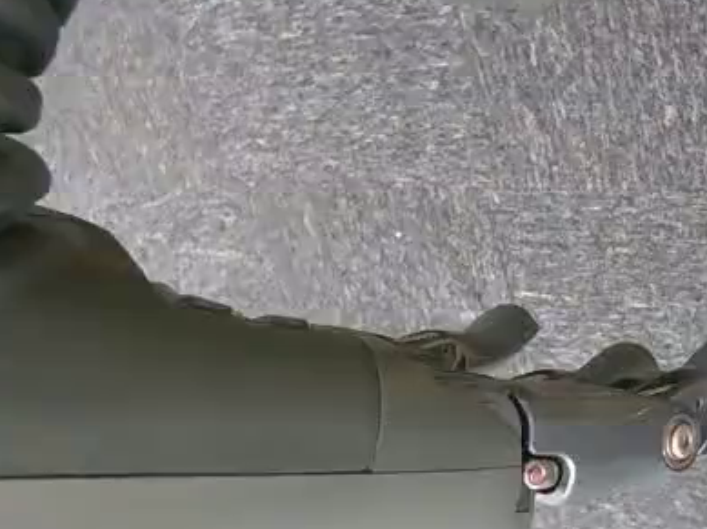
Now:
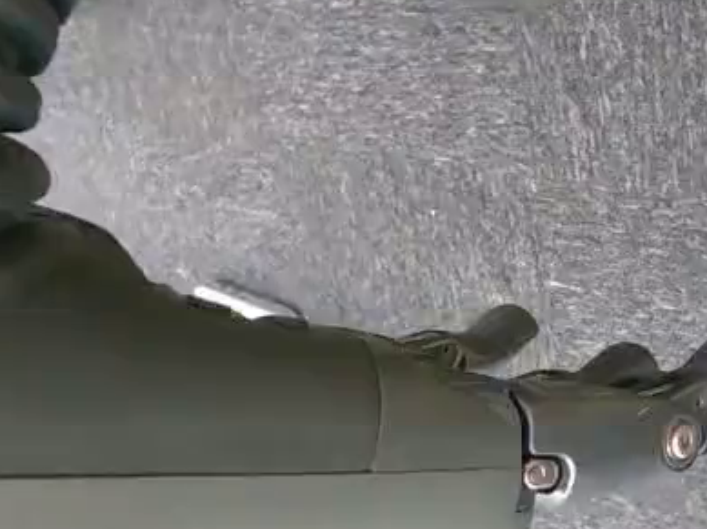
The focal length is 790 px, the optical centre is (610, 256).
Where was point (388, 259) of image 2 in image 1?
[357, 286]
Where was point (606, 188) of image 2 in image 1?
[567, 191]
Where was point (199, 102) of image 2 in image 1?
[155, 148]
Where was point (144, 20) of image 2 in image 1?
[94, 71]
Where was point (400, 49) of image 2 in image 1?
[353, 74]
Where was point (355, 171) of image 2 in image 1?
[317, 201]
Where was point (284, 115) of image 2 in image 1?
[242, 151]
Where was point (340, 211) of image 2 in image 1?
[305, 243]
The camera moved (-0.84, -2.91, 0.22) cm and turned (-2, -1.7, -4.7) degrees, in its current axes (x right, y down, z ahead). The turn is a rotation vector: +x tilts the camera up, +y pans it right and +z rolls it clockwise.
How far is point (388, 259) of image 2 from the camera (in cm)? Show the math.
Same point in image 1: (357, 286)
Lens distortion: small
Without the rotation = (357, 286) rotated by (2, 1.7, 4.7) degrees = (382, 239)
Shift in y = 239 - 259 = -20 px
Pixels from centre = 239 - 256 = -17 px
Depth = (focal length * move down - pixels from centre * move ahead) / shift = (790 * (-2.91) - (-17) * 0.22) / (-20) = (-2298.9 - (-3.74)) / (-20) = -2295.16 / (-20) = 114.8 cm
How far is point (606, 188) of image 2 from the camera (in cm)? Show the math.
Same point in image 1: (567, 191)
Lens distortion: small
Without the rotation = (567, 191) rotated by (2, 1.7, 4.7) degrees = (597, 161)
Shift in y = 161 - 188 = -27 px
Pixels from centre = 161 - 256 = -95 px
Depth = (focal length * move down - pixels from centre * move ahead) / shift = (790 * (-2.91) - (-95) * 0.22) / (-27) = (-2298.9 - (-20.9)) / (-27) = -2278 / (-27) = 84.4 cm
